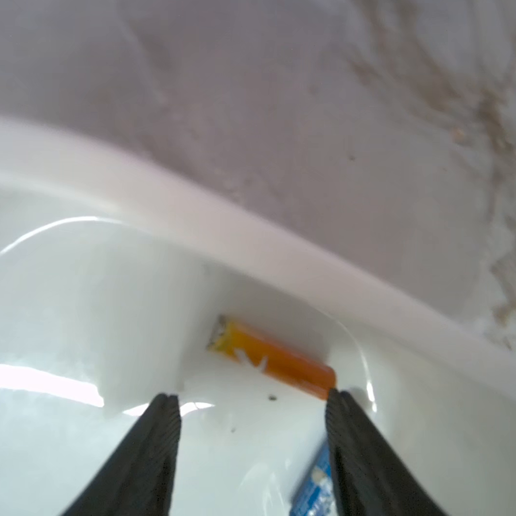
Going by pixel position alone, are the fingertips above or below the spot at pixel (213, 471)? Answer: Above
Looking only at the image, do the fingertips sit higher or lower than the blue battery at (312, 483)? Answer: Higher
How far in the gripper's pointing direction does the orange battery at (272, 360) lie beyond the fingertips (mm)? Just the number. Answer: 12
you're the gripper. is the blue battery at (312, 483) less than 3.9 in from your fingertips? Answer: Yep
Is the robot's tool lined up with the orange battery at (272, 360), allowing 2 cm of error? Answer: Yep
